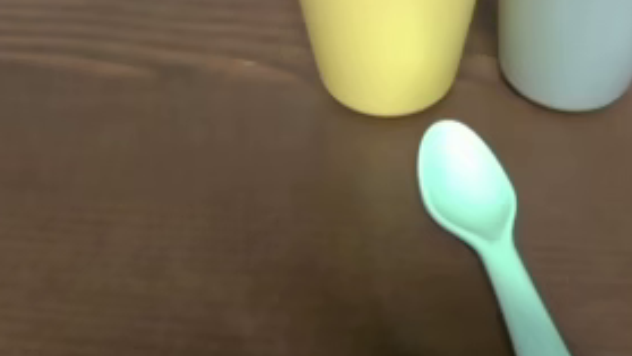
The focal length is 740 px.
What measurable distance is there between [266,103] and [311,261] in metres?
0.080

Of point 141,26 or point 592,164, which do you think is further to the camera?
point 141,26

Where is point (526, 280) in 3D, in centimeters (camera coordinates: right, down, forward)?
(7.0, 3.4, 23.6)

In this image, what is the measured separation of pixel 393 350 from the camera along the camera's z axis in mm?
232

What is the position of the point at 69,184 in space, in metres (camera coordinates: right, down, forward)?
(-0.089, 0.002, 0.285)

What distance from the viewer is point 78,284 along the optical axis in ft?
0.843

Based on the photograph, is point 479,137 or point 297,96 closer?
point 479,137

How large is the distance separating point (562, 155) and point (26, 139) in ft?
0.680

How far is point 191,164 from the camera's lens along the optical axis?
28.8cm

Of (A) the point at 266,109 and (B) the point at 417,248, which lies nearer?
(B) the point at 417,248

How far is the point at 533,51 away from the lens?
0.895 feet

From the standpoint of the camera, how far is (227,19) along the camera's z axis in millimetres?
342

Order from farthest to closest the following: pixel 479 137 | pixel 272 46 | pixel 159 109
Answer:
pixel 272 46 > pixel 159 109 > pixel 479 137

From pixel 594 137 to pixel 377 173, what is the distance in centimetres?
8.9

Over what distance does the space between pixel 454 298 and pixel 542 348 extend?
0.116 ft

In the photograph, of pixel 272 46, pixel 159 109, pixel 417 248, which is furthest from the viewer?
pixel 272 46

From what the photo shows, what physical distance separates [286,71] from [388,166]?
6.8cm

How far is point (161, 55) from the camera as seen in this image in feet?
1.077

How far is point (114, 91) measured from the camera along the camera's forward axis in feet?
1.034

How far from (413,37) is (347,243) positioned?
0.076 meters

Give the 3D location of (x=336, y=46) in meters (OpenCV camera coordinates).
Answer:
(0.008, -0.048, 0.268)

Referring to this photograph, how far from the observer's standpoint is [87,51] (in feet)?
1.092

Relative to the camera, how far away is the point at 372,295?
0.245 m
